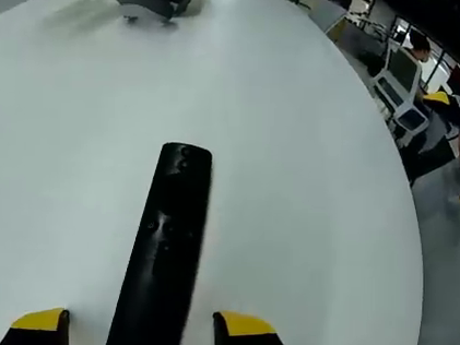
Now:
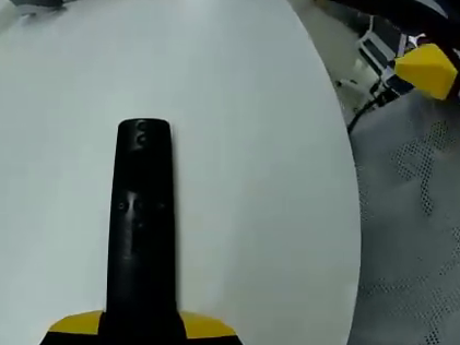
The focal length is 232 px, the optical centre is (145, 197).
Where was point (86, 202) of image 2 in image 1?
[309, 248]
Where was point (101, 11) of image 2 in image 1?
[217, 40]
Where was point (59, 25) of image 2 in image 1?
[180, 43]
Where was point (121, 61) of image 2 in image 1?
[279, 109]
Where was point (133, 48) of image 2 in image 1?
[280, 96]
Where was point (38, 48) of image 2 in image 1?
[174, 64]
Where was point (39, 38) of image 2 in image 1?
[165, 52]
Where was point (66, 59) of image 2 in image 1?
[222, 89]
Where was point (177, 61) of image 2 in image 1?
[317, 120]
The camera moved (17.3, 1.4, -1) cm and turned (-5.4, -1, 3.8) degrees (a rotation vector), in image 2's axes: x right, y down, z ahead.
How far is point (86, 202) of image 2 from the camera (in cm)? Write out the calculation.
In image 1: (309, 248)
Lens distortion: too large to triangulate
Depth by eye: about 15.6 cm
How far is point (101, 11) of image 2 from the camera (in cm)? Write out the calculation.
In image 1: (217, 40)
Lens distortion: too large to triangulate
Depth by eye: about 27.8 cm
